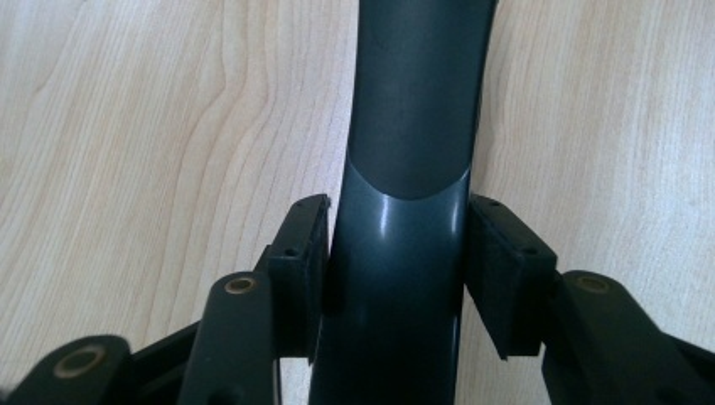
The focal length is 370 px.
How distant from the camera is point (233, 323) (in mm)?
60

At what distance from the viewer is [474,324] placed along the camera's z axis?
16.1cm

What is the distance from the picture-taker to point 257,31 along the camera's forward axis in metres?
0.188

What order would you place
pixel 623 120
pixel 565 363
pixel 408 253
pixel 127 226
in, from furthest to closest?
pixel 127 226, pixel 623 120, pixel 408 253, pixel 565 363

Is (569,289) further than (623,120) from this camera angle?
No

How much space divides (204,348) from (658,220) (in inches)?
7.09

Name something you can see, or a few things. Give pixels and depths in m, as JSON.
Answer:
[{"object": "stapler", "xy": [405, 152], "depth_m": 0.088}]

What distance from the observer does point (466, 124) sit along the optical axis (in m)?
0.089

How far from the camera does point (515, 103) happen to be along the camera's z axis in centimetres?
16.7

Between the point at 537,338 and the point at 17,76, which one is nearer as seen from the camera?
the point at 537,338

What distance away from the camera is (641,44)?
0.161 m

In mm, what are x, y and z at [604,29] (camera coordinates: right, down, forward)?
(111, -78, 164)

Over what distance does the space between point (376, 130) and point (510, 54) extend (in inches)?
4.53

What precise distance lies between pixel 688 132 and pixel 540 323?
14.2 centimetres

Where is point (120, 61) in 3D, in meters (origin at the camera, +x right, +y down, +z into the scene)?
(-0.130, -0.077, 0.198)

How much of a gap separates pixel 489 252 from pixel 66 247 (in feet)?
0.706

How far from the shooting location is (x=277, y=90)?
0.184 m

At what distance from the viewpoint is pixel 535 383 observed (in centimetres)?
15.4
